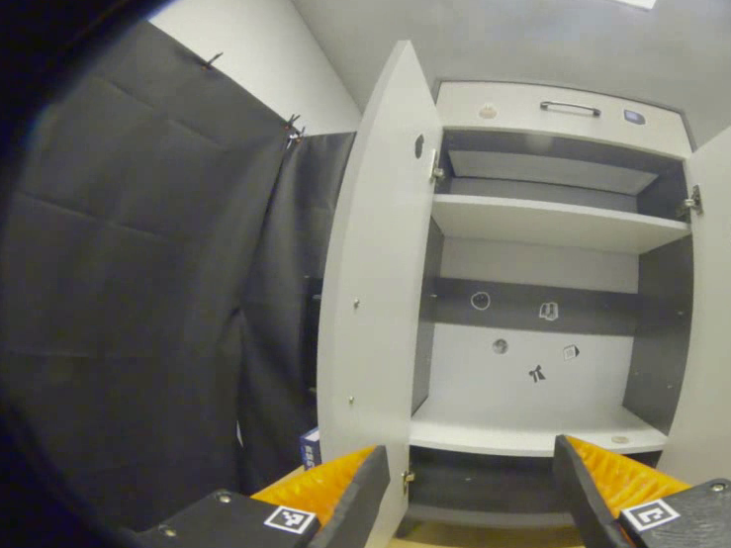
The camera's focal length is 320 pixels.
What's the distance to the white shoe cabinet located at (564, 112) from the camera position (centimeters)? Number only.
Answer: 46.8
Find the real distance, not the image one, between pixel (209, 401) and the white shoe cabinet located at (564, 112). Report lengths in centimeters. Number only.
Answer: 132.2
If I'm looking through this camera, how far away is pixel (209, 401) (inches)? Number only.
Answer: 35.3
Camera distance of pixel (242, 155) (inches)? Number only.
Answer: 44.0
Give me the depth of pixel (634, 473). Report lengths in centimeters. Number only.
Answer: 6.3
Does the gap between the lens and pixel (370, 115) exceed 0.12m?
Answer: Yes.
